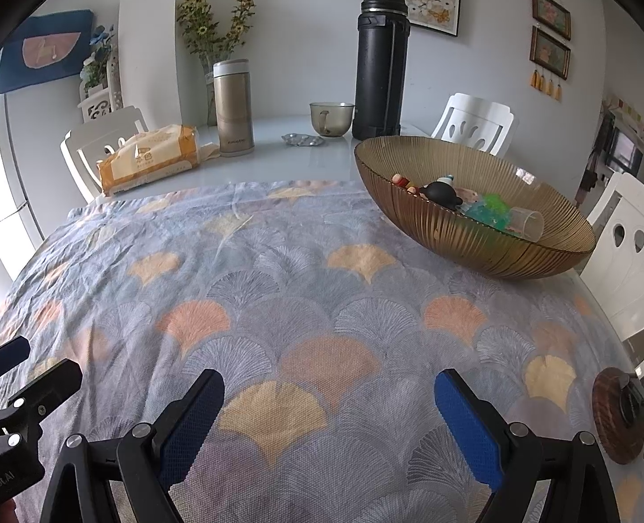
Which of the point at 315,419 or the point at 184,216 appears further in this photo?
the point at 184,216

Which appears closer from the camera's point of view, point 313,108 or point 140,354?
point 140,354

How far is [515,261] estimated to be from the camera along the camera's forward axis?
0.500 ft

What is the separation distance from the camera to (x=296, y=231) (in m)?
0.261

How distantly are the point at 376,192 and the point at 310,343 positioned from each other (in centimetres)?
12.9

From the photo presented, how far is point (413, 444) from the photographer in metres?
0.110

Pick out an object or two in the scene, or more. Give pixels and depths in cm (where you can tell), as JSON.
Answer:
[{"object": "gold thermos", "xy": [234, 108], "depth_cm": 43.3}, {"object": "clear plastic cup", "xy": [530, 223]}, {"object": "round brown coaster-like disc", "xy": [618, 414]}, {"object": "tall black flask", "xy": [380, 66], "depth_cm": 44.6}, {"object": "orange tissue pack", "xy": [149, 159], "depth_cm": 38.4}, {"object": "black rounded toy", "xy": [440, 192], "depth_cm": 27.7}]

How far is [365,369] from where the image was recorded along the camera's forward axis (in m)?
0.148

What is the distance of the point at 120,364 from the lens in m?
0.140

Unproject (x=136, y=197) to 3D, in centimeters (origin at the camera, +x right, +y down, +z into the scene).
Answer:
(-29.5, -11.3, 35.9)

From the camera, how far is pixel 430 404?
12.8 centimetres

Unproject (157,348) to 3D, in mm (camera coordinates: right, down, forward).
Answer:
(-112, 55, 154)

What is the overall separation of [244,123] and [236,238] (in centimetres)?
32.7

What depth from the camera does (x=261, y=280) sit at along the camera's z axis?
0.680 ft

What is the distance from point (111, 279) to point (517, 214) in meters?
0.430

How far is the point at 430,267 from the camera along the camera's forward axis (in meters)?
0.223

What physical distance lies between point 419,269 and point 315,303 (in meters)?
0.096

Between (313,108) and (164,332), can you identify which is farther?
(313,108)
